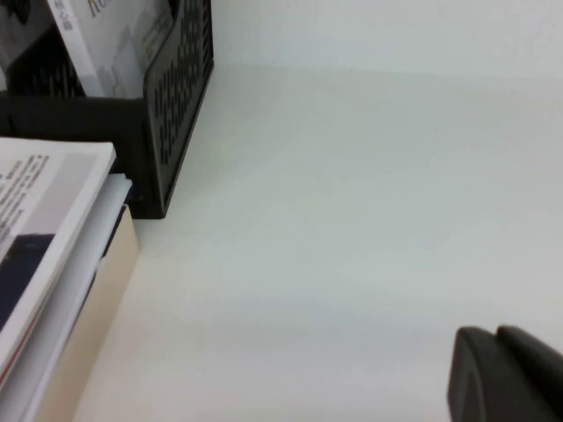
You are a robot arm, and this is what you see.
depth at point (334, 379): 11.2 inches
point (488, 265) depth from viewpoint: 13.8 inches
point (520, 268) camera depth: 13.8 inches
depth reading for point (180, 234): 14.2 inches
